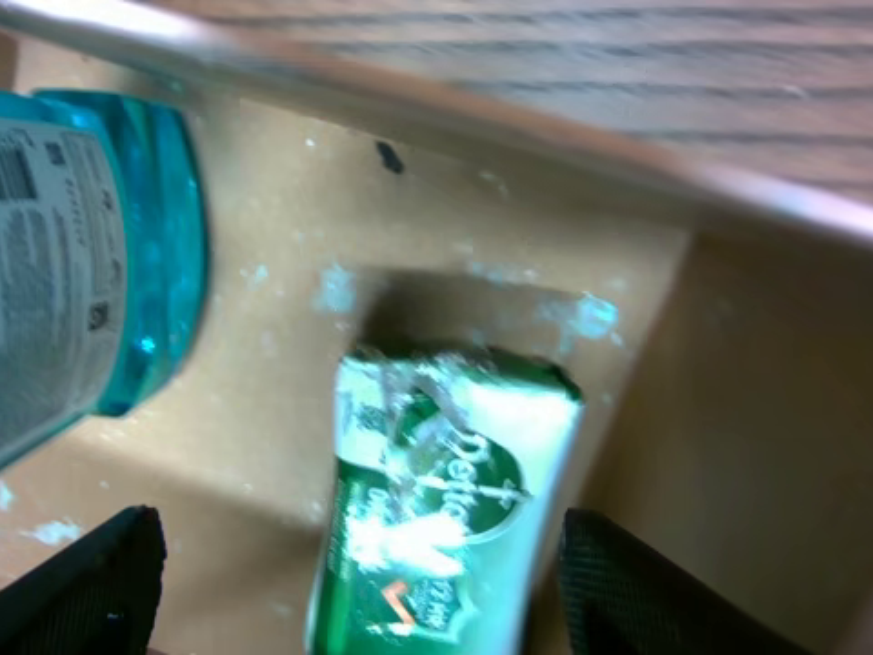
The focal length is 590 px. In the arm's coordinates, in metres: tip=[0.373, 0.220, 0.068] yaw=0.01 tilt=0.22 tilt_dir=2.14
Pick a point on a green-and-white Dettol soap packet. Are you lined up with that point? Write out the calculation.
Green-and-white Dettol soap packet: pixel (455, 417)
Going straight down, the gripper lands at: (375, 426)
Offset right in the picture ≈ 0.019 m
Offset up in the picture ≈ 0.004 m
Picture right, in the arm's axes = (cos(yaw), sin(yaw)) = (cos(0.01), sin(0.01)) = (1.000, 0.010)
Picture up, in the arm's axes = (-sin(yaw), cos(yaw)) = (-0.010, 1.000)
Move = offset right × picture right + offset up × picture up = 0.019 × (1.000, 0.010) + 0.004 × (-0.010, 1.000) = (0.019, 0.004) m
New position = tip + move = (0.373, 0.220) + (0.019, 0.004) = (0.392, 0.224) m
Distance to move = √(0.019² + 0.004²) = 0.019 m
Lined up (within 0.02 m)? 0.019 < 0.02, so yes
